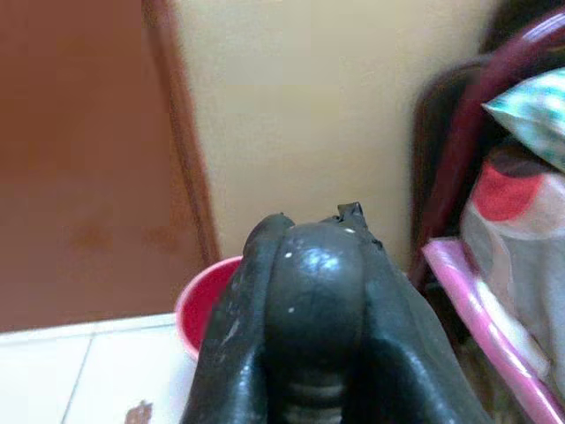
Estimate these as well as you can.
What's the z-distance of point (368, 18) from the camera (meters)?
0.599 m
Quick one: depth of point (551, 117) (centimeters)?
43.8 cm
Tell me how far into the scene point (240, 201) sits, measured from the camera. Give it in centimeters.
80.7 cm
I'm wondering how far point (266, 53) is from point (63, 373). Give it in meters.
0.929 m
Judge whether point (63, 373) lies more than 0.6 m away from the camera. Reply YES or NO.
YES
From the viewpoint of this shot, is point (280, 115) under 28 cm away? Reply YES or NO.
NO
